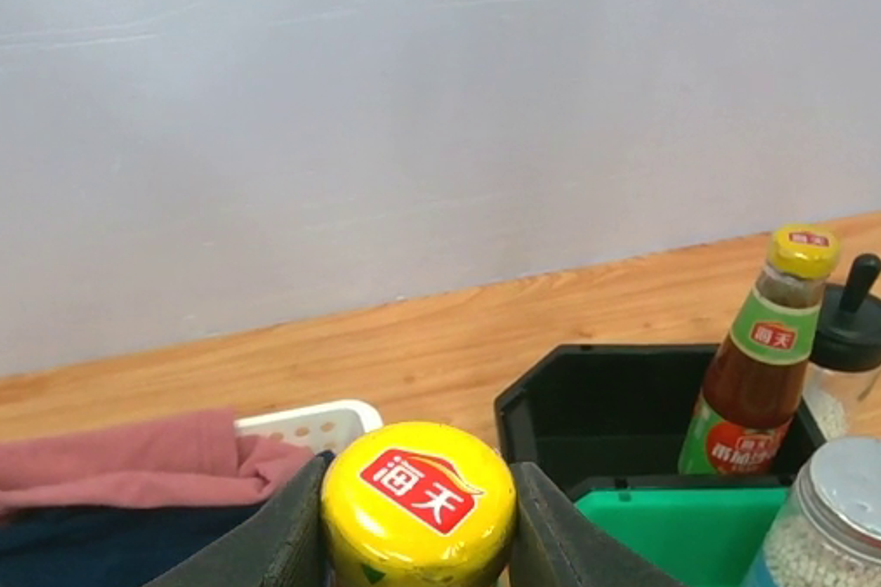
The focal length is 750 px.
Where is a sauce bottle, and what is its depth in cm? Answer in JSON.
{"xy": [746, 412], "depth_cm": 41.5}
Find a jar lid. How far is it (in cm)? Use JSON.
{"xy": [417, 481], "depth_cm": 12.3}
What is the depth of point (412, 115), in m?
0.545
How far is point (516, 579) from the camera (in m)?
0.128
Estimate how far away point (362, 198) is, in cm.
57.5
